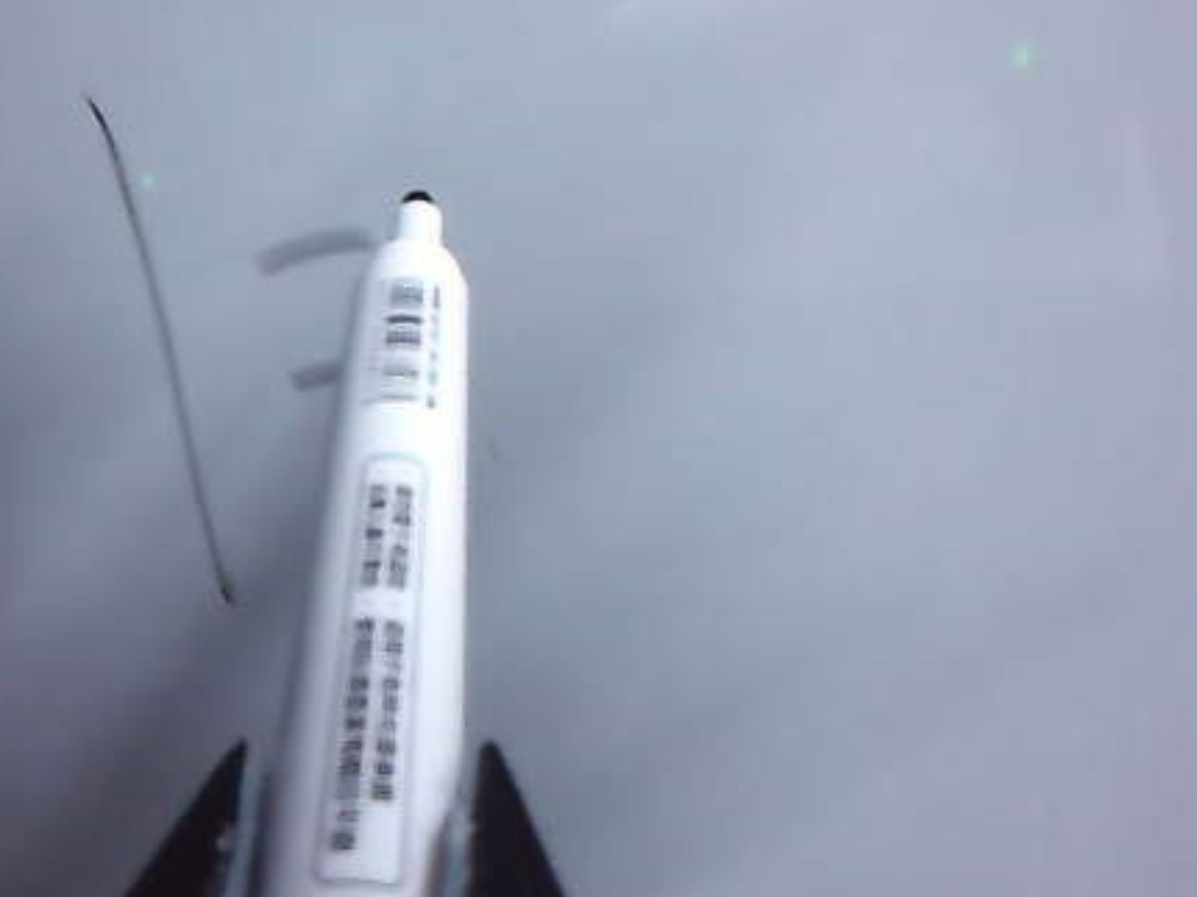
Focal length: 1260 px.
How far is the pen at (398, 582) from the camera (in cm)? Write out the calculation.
Physical span ≈ 1.3 cm
Opposite edges: (314, 567), (465, 594)
Span in pixels = √((465 - 314)² + (594 - 567)²) = 153 px
Depth = focal length · physical span / span in pixels = 1260 · 1.3 / 153 = 10.7 cm
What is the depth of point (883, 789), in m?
0.248
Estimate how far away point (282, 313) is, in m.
0.255
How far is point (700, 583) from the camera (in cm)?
24.4
